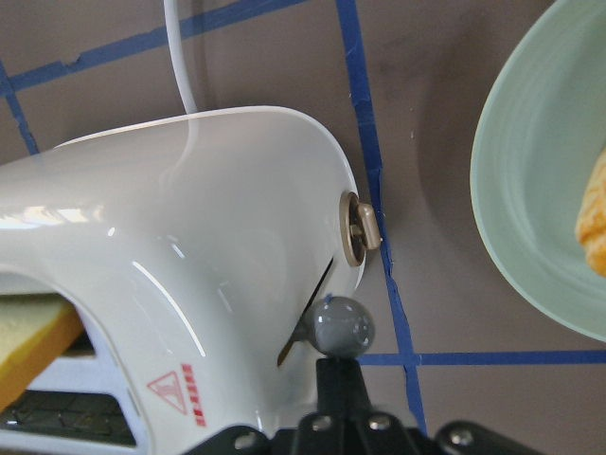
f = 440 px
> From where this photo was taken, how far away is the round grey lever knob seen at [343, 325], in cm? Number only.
15.0
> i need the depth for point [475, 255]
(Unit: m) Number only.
0.262
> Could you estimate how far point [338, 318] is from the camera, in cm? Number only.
15.1
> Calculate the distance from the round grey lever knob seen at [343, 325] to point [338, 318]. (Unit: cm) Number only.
0.3
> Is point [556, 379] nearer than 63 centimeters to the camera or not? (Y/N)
Y.
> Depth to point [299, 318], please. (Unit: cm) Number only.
15.6
